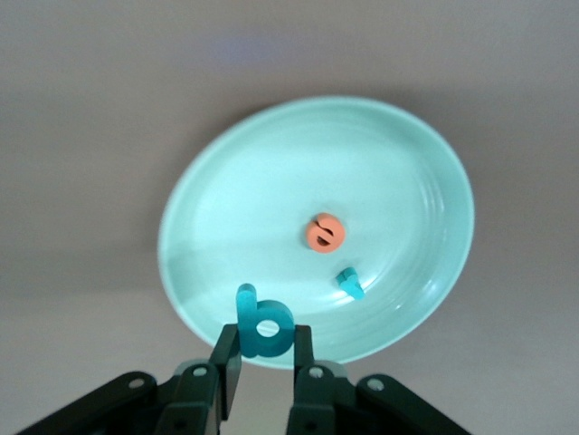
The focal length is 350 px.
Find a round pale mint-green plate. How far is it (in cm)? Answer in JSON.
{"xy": [358, 160], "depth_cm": 21.5}
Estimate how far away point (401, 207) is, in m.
0.23
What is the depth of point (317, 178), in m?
0.22
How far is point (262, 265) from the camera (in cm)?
24.3
